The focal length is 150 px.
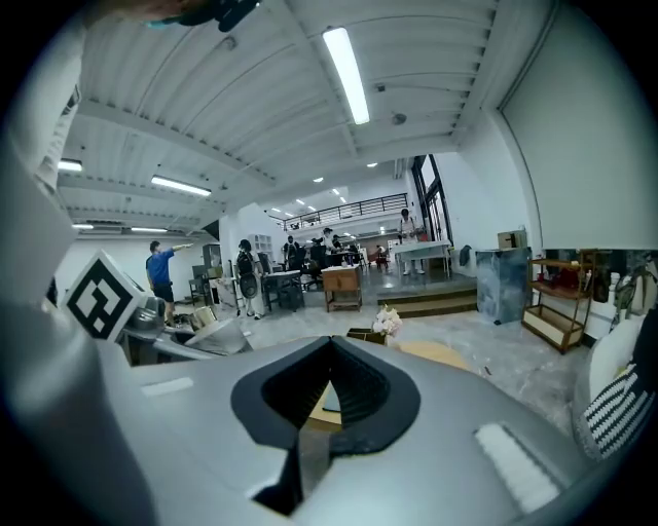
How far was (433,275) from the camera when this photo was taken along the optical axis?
9.178ft

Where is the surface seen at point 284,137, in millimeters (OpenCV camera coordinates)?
(-691, -1821, 1872)

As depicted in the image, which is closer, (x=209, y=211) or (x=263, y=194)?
(x=263, y=194)

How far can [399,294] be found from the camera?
2288 mm

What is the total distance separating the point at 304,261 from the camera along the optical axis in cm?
369.3

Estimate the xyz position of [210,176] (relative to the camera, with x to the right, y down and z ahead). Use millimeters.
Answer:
(-2314, -1628, 2307)

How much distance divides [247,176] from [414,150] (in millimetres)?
2972

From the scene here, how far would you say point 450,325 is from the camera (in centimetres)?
141.0

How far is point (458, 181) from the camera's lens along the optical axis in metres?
2.205

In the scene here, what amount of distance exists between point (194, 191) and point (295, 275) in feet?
8.283

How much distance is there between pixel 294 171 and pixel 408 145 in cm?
218.1

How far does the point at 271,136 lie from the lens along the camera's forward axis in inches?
70.66

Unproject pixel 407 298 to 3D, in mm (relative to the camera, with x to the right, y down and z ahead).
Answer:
(1126, 551, 2133)

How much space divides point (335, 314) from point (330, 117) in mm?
2871

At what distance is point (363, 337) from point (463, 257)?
8.382ft

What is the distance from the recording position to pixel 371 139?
82.98 inches

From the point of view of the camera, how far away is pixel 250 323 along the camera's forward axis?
2.362 metres

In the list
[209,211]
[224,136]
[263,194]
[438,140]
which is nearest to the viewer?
[224,136]

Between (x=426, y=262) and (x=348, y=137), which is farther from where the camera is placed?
(x=426, y=262)

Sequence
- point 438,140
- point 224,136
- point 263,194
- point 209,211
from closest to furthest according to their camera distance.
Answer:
point 224,136, point 438,140, point 263,194, point 209,211

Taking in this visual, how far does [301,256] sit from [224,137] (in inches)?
109.51

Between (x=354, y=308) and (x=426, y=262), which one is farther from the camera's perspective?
(x=426, y=262)

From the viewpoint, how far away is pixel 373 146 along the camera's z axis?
7.494 feet
